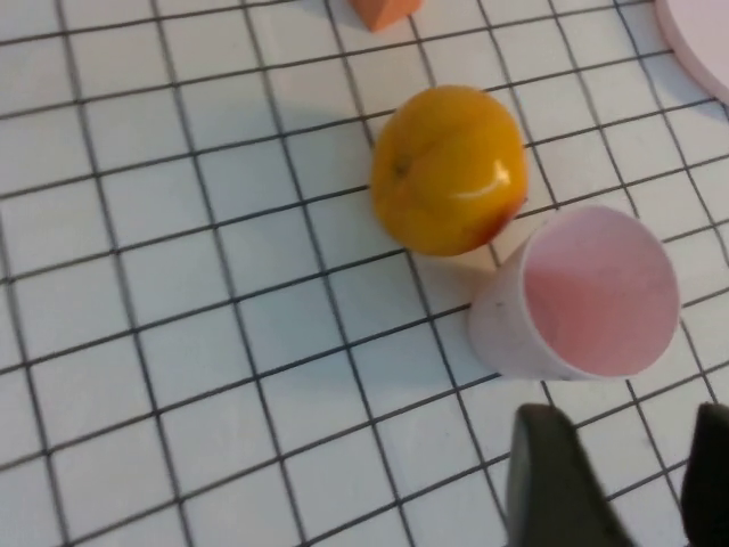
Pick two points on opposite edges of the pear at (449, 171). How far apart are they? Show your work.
True size ~ 7.9 cm
Edge pixels: (449, 86), (449, 256)
Apparent size = 256 - 86 = 170 px
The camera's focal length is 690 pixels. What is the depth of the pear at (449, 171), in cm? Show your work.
Distance = focal length * true size / apparent size = 690 * 7.9 / 170 = 32.1 cm
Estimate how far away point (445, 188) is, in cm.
30.1
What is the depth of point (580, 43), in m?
0.428
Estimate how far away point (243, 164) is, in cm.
36.3
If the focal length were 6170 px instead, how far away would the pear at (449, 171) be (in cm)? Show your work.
Distance = focal length * true size / apparent size = 6170 * 7.9 / 170 = 286.7 cm
